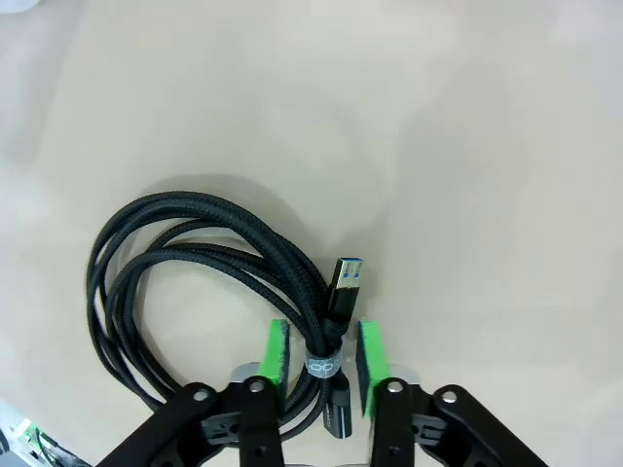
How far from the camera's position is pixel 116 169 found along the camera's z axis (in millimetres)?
150

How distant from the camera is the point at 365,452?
7.30 inches

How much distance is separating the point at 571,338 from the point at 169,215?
213 mm

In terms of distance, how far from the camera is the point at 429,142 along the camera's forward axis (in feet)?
0.43

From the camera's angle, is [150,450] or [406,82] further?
[406,82]

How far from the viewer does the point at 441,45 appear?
0.12 meters

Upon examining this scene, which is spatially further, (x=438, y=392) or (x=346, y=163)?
(x=346, y=163)

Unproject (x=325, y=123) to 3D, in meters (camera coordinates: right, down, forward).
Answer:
(0.005, -0.047, 0.133)

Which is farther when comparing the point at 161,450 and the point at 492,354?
the point at 492,354

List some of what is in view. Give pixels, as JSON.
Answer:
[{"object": "grey band", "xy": [321, 368]}]

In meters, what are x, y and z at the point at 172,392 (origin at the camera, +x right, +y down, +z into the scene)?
(-0.082, 0.089, 0.181)

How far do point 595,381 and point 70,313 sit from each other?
1.093ft

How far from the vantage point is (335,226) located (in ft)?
0.48

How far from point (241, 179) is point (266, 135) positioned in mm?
21

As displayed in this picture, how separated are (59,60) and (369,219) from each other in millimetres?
182

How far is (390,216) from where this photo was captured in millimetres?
141

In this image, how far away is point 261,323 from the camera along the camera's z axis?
16.4cm

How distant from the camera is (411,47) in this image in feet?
0.39
